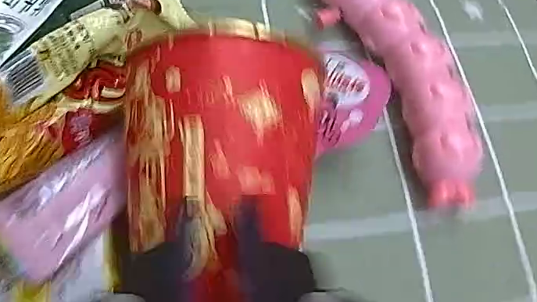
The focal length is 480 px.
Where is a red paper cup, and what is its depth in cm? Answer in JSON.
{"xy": [223, 100], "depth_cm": 14.4}
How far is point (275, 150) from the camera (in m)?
0.142
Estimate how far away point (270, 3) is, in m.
0.260
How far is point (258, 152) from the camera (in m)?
0.140
